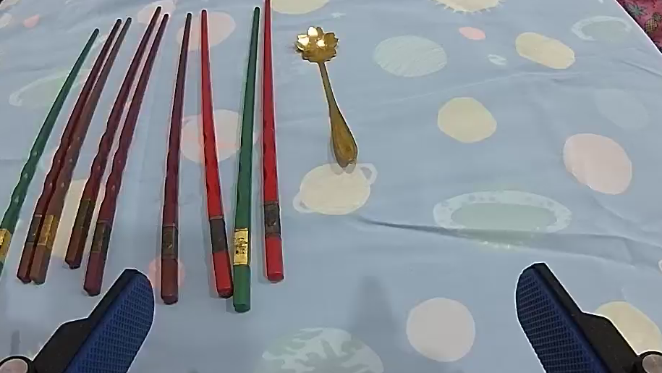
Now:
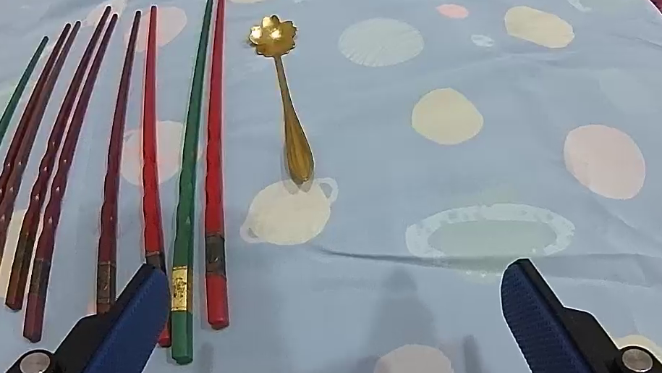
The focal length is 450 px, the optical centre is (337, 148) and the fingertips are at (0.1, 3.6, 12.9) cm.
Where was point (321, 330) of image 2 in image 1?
[362, 284]
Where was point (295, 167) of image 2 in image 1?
[341, 153]
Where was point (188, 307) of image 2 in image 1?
[248, 262]
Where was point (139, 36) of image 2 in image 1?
[192, 36]
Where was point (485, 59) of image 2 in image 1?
[499, 75]
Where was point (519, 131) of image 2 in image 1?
[526, 135]
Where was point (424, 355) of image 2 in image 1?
[449, 306]
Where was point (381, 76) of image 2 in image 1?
[411, 84]
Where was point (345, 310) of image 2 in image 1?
[383, 268]
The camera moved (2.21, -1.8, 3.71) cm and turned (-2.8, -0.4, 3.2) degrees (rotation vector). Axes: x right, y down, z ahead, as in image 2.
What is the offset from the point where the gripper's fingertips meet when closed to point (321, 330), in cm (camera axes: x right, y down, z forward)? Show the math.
Match in image 1: (362, 284)
Lens distortion: too large to triangulate
Estimated depth ~ 15.7 cm
Right of the camera ~ -0.6 cm
Down from the camera ~ 6.8 cm
Offset = (right, down, depth) - fingertips = (-0.6, 6.8, 15.7) - (0.1, 3.6, 12.9) = (-0.7, 3.2, 2.8) cm
Between the fingers? no
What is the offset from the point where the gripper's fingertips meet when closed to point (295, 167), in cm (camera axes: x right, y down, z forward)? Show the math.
Match in image 1: (341, 153)
Lens distortion: small
With the camera's turn undone = (341, 153) rotated by (2.8, 0.4, -3.2) degrees = (344, 131)
Disparity in x = 344 - 295 = 49 px
Pixels from centre = 344 - 337 = 7 px
Depth = (focal length * move right - pixels from centre * move ahead) / disparity = (450 * 2.21 - 7 * 3.71) / 49 = (994.5 - 25.97) / 49 = 968.53 / 49 = 19.8 cm
Right of the camera = (x - centre x) * depth / focal length = (295 - 337) * 19.8 / 450 = -1.8 cm
Down from the camera = (y - centre y) * depth / focal length = (167 - 148) * 19.8 / 450 = 0.8 cm
Offset = (right, down, depth) - fingertips = (-1.8, 0.8, 19.8) - (0.1, 3.6, 12.9) = (-1.9, -2.8, 6.9) cm
Between the fingers? no
